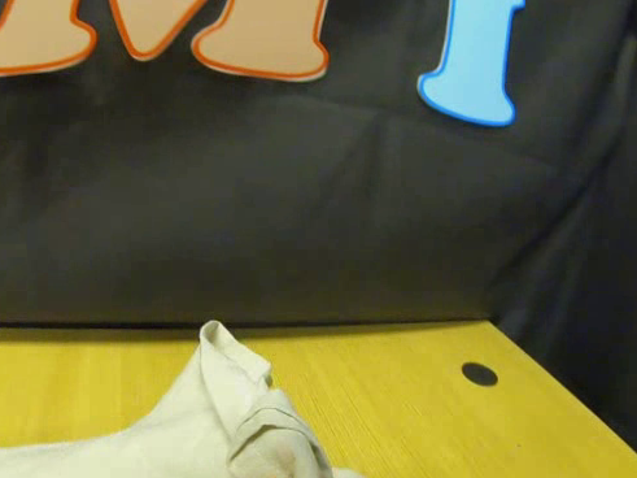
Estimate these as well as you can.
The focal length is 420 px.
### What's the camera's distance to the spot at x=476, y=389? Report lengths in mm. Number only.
486

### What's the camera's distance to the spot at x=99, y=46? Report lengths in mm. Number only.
299

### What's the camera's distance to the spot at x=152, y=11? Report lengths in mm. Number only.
303

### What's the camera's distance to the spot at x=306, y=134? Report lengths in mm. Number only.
427

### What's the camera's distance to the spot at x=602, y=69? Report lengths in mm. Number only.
530

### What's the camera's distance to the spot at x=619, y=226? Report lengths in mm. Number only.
629

